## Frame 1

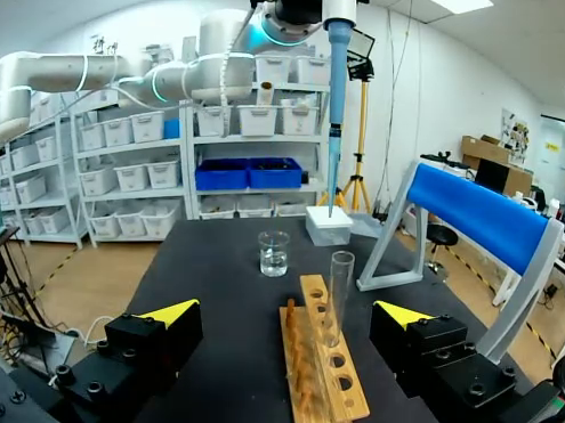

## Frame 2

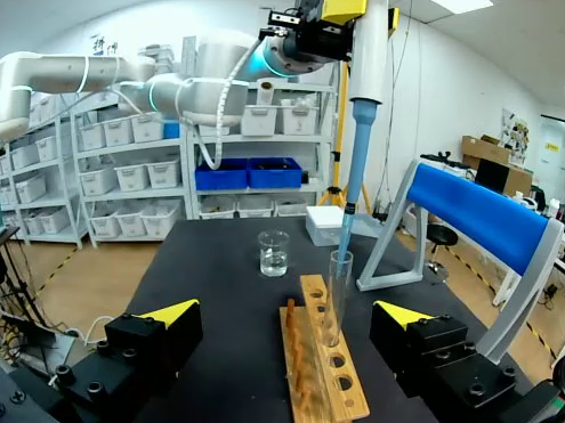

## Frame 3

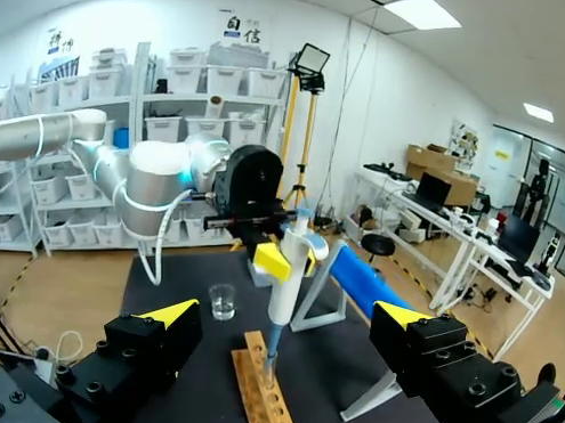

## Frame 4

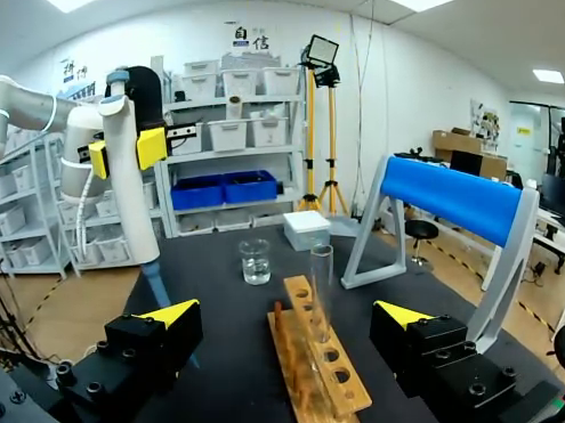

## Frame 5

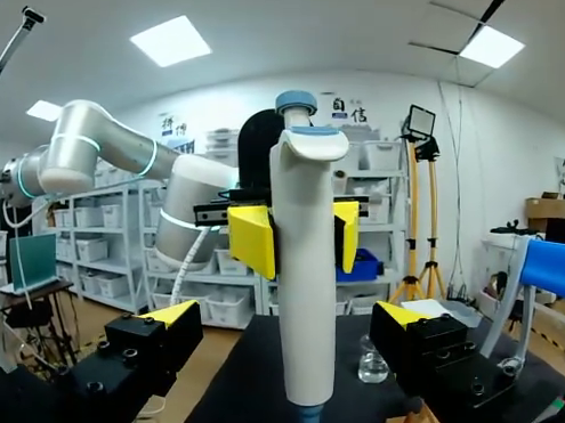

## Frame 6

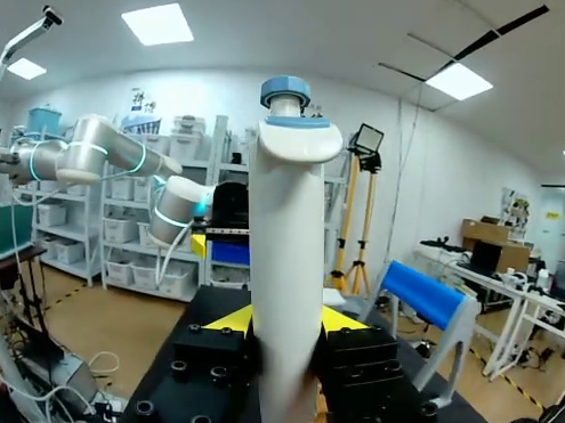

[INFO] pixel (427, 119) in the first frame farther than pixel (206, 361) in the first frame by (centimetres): 212
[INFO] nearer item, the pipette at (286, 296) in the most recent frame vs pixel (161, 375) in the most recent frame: pipette at (286, 296) in the most recent frame
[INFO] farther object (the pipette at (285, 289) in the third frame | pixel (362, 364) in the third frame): pixel (362, 364) in the third frame
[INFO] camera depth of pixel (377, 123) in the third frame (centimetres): 279
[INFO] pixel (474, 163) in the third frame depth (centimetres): 390
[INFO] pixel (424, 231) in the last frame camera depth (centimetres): 277
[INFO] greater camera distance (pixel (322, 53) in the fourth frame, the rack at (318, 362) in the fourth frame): pixel (322, 53) in the fourth frame
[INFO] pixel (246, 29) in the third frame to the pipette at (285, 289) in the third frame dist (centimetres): 251
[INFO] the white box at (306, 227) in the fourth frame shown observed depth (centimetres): 63
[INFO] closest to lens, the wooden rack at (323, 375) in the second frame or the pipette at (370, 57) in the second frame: pipette
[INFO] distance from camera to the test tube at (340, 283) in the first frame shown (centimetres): 21
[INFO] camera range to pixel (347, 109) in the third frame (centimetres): 259
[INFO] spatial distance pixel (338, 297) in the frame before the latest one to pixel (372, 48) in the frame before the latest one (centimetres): 241
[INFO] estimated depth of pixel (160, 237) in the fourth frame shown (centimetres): 201
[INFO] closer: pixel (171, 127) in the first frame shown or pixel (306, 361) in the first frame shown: pixel (306, 361) in the first frame shown
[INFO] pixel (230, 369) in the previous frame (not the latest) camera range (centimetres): 41
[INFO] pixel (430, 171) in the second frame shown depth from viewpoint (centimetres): 34
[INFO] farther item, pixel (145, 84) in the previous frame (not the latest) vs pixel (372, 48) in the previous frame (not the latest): pixel (145, 84) in the previous frame (not the latest)
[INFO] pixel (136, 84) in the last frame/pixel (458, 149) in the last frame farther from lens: pixel (458, 149) in the last frame
